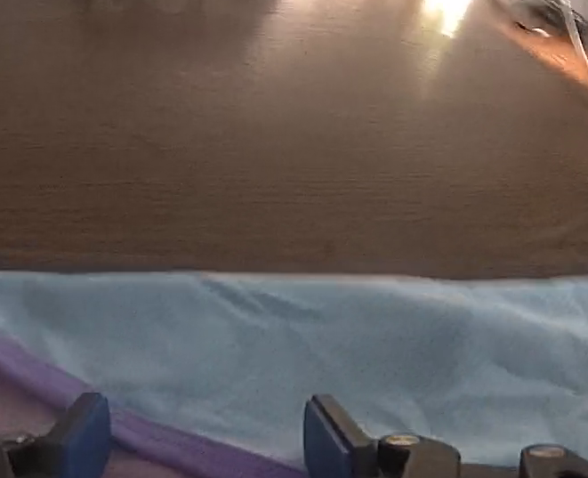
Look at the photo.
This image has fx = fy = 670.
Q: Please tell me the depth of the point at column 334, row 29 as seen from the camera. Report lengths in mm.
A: 443 mm
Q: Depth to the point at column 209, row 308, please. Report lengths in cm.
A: 20.5 cm
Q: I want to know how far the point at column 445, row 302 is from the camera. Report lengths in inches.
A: 9.0 in
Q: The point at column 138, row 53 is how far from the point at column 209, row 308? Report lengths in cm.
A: 19.2 cm
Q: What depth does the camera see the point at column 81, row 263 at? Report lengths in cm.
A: 21.1 cm
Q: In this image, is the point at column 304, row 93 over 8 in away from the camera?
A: yes
